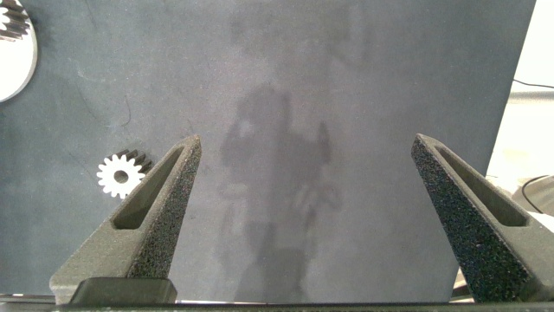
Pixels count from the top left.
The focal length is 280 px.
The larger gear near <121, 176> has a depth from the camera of 31.7 cm.
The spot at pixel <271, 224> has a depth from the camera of 36.3 cm.
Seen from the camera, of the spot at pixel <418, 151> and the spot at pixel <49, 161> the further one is the spot at pixel <49, 161>.
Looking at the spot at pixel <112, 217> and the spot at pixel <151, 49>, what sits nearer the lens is the spot at pixel <112, 217>.
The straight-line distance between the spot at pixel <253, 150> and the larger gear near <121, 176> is 15.2 cm.
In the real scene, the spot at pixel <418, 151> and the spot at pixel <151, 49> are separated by 29.7 cm, point to point.
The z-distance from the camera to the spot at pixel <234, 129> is 33.2 cm.
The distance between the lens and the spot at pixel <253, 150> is 33.9 cm.
